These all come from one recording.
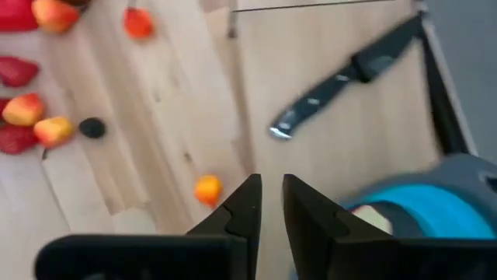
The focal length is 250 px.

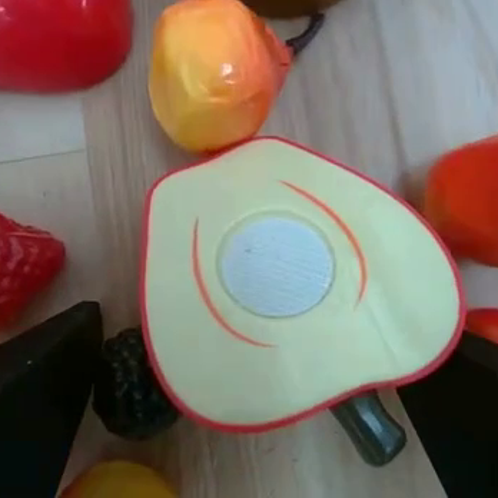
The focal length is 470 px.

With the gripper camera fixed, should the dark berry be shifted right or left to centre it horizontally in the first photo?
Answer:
right
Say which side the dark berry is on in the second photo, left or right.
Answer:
left
